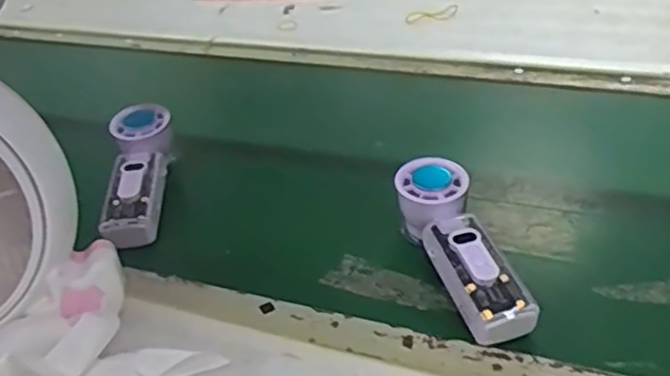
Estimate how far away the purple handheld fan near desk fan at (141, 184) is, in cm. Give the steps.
Edge pixels: (144, 103), (129, 248)
True size ~ 13.2 cm
Apparent size = sqrt((144 - 129)**2 + (248 - 103)**2) = 146 px
Focal length ~ 690 px
Depth = focal length * true size / apparent size = 690 * 13.2 / 146 = 62.4 cm
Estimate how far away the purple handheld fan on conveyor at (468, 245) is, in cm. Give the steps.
Edge pixels: (414, 158), (511, 340)
True size ~ 15.6 cm
Apparent size = sqrt((511 - 414)**2 + (340 - 158)**2) = 206 px
Depth = focal length * true size / apparent size = 690 * 15.6 / 206 = 52.3 cm
